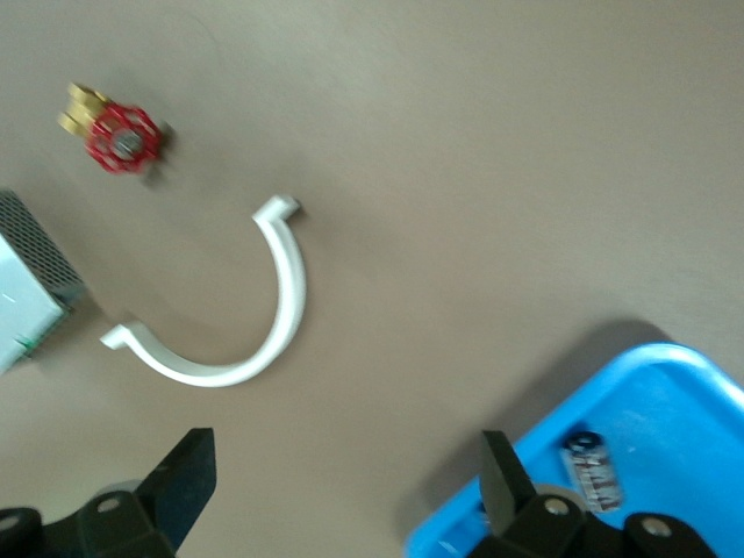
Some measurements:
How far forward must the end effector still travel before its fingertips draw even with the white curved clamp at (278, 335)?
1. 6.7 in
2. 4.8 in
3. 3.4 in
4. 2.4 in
1
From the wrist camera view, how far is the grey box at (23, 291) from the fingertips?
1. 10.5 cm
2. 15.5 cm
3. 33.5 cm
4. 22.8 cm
3
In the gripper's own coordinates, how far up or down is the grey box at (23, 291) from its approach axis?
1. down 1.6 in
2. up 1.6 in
2
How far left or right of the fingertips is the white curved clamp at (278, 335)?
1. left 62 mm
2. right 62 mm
1
